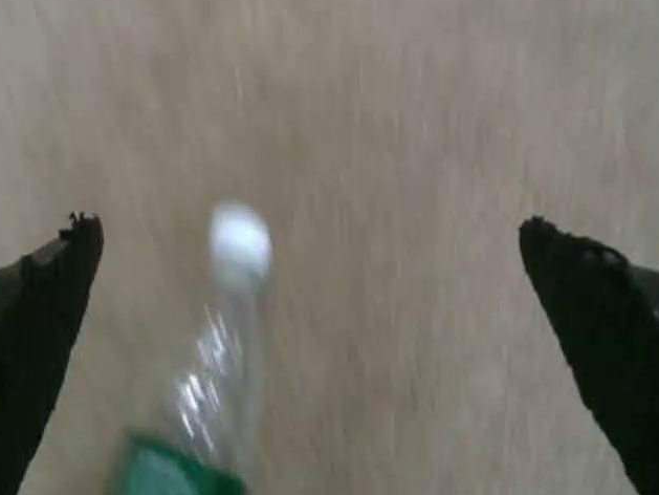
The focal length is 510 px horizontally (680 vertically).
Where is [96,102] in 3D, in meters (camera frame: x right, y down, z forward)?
(-0.130, -0.061, 0.270)

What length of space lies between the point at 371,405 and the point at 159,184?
14.4 cm

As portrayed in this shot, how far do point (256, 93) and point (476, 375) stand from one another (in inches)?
6.67

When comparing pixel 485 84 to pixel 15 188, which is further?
pixel 485 84

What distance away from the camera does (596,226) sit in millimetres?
318

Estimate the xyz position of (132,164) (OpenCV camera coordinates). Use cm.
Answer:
(-10.9, -3.4, 26.7)

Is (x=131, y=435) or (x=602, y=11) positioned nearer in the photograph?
(x=131, y=435)

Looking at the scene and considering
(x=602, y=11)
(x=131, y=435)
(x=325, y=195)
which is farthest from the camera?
(x=602, y=11)

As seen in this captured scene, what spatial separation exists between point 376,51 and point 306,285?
0.384 feet

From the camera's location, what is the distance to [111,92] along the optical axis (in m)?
0.27

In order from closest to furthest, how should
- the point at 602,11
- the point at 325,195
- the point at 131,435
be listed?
the point at 131,435
the point at 325,195
the point at 602,11

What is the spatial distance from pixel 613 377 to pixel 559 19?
0.29m

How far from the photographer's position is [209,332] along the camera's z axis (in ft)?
0.85

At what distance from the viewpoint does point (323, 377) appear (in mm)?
269

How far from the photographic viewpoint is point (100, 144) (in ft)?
0.87

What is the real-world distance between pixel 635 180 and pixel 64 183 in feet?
1.10

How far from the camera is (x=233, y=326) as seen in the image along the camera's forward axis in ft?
0.86

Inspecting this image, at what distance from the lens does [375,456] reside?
267 mm

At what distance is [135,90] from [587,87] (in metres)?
0.28

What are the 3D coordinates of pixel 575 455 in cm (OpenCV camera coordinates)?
(13.0, 8.4, 29.0)

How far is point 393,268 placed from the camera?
0.29m

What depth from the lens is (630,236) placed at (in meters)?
0.32
